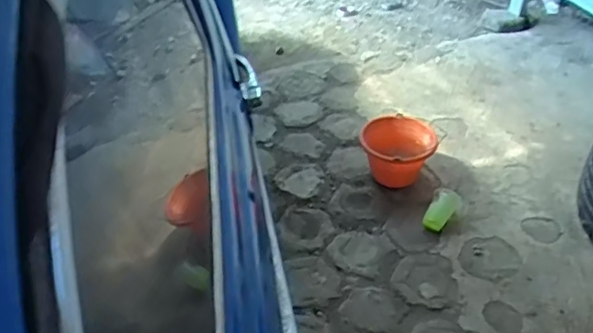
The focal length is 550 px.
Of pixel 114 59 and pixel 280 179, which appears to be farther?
pixel 114 59

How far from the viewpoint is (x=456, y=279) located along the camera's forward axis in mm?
1516

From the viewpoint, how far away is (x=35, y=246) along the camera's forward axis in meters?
0.22

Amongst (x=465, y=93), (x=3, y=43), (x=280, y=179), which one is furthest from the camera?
(x=465, y=93)

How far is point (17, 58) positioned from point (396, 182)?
1.67 m

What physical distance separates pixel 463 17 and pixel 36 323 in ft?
8.52

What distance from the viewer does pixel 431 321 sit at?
143.9cm

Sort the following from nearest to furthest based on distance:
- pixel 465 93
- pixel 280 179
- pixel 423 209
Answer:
pixel 423 209, pixel 280 179, pixel 465 93

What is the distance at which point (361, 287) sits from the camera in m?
1.52

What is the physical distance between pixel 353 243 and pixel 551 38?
3.900 ft

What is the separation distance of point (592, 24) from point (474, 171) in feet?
2.64

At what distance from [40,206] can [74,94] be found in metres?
2.75

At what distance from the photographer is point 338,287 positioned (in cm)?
152.7

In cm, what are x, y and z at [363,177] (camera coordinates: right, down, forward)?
(22.8, 3.8, 184.7)

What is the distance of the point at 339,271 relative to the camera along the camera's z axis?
156.6cm

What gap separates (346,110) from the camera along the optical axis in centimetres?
209.5

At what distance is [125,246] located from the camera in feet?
7.28

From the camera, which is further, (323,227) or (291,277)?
(323,227)

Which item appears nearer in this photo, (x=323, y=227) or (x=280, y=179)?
(x=323, y=227)

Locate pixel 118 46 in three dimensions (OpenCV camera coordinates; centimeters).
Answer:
(-85.9, -58.0, 264.1)

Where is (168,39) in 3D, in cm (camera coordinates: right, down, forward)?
(-65.2, -64.8, 278.4)

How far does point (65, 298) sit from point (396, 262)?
4.699 ft

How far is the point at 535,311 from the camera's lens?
4.726 ft
